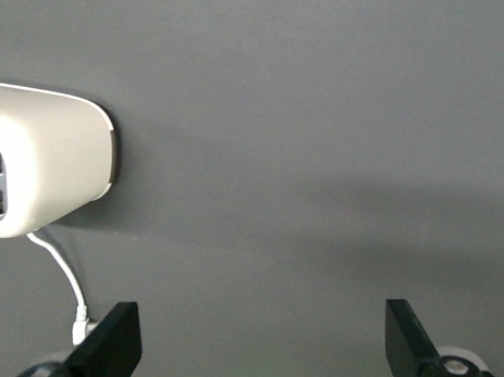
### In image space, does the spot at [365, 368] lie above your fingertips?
No.

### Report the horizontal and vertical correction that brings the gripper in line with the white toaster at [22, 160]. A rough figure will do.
I'd say 24 cm left and 5 cm up.

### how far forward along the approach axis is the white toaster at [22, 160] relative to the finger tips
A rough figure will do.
Estimated 23 cm.

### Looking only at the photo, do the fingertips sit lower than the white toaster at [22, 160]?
Yes.

